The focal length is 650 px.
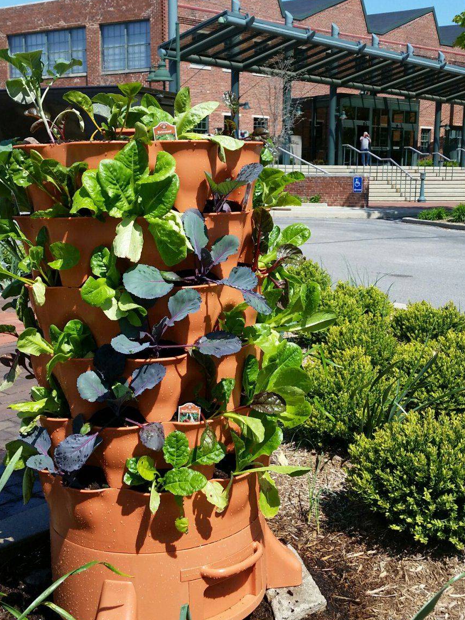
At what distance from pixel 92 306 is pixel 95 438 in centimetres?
36

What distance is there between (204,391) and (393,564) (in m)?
1.17

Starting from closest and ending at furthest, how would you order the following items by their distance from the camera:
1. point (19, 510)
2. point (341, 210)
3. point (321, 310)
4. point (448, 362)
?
point (321, 310), point (19, 510), point (448, 362), point (341, 210)

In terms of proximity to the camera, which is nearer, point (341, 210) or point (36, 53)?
point (36, 53)

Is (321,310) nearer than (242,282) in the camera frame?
No

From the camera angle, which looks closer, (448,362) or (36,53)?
(36,53)

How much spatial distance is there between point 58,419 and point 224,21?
22580 millimetres

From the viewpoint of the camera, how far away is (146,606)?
6.17 ft

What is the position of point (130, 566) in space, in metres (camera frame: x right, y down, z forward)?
(-0.30, 0.74, 1.87)

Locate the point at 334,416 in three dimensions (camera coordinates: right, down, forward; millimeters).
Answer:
(527, 551, 3339)

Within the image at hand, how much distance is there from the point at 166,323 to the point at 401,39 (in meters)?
51.5

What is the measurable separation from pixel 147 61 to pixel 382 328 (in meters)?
33.9

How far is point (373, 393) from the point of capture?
3337mm

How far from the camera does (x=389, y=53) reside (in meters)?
28.4

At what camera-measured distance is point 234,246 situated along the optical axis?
5.97 ft

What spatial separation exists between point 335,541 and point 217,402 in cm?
108

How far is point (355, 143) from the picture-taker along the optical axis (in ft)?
128

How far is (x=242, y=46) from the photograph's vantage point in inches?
1016

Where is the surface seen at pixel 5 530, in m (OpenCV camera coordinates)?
(-0.92, 0.89, 2.62)

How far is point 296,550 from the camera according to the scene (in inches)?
101

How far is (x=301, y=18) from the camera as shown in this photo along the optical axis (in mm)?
41312

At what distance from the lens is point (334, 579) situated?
7.78ft

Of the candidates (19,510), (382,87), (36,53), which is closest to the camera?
(36,53)
